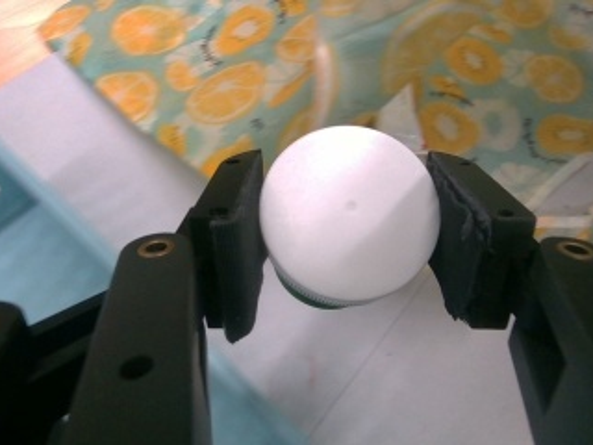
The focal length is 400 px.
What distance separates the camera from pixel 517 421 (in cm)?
21.6

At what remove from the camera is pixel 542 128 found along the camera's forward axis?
0.958ft

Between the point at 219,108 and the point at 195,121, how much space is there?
1.6 cm

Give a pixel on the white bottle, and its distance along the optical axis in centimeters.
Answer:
(349, 216), 9.7 centimeters

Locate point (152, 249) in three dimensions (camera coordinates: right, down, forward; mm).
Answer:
(-28, 5, 80)

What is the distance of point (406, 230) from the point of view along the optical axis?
0.098 metres

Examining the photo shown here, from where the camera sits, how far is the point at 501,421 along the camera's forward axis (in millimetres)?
216

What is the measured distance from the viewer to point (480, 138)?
0.939 ft

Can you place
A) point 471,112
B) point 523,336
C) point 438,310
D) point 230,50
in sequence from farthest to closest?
point 471,112, point 230,50, point 438,310, point 523,336

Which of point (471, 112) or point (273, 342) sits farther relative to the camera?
point (471, 112)

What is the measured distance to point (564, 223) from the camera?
0.262m

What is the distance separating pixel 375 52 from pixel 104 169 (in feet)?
0.606

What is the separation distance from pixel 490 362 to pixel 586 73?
0.820 feet

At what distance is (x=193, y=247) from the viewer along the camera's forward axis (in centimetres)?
8.3

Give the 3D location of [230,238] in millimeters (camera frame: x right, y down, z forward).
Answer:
(-13, 3, 80)

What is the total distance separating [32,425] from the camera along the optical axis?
6.4 cm

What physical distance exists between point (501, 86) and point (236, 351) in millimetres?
277

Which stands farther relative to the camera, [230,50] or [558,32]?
[558,32]
